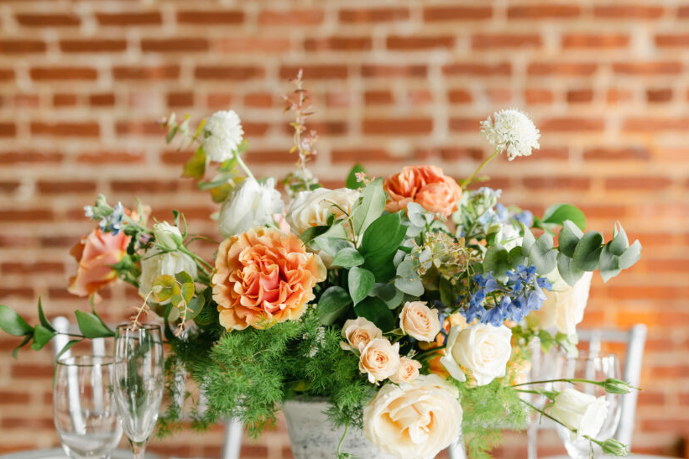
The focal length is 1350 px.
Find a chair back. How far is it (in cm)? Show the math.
Position in the image: (628, 366)
Opposite edges: (614, 330), (630, 444)
Size in pixels = sqrt((630 - 614)**2 + (444 - 330)**2) = 115 px
True size ~ 17.9 cm
Depth = focal length * true size / size in pixels = 1350 * 17.9 / 115 = 210.1 cm
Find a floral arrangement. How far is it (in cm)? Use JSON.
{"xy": [356, 294], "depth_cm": 136.4}
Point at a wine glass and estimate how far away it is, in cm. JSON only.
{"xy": [86, 430], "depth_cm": 142.7}
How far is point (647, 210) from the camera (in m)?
2.422
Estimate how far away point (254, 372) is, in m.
1.373
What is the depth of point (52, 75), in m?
2.450
